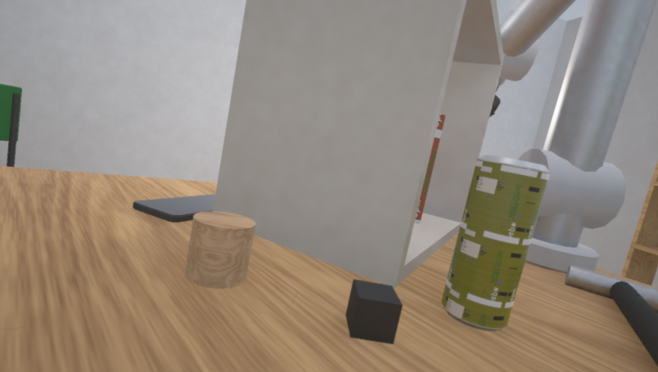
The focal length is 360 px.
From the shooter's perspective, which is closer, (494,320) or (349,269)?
(494,320)

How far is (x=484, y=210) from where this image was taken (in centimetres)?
27.6

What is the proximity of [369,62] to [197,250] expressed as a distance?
0.741 ft

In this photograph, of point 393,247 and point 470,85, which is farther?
point 470,85

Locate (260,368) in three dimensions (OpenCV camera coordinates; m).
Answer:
(-0.035, 0.094, 0.185)

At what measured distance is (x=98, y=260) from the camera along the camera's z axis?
0.885 ft

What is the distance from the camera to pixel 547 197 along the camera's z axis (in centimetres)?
52.6

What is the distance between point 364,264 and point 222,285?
140mm

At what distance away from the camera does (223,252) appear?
0.260 metres

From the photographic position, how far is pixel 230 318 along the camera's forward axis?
227mm

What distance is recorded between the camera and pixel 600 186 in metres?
0.524

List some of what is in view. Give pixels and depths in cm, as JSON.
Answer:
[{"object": "can", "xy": [493, 241], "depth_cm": 27.2}, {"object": "phone", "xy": [176, 207], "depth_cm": 43.1}, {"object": "cylinder", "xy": [219, 249], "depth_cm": 25.8}, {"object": "block", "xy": [373, 311], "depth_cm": 23.0}]

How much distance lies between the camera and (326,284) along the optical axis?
0.310 meters

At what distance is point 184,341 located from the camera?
19.5cm

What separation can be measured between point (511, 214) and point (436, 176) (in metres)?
0.452

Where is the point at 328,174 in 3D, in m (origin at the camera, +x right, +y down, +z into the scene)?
(-0.001, -0.012, 0.364)

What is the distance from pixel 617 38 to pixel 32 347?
2.266 feet

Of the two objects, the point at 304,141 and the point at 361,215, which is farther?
the point at 304,141
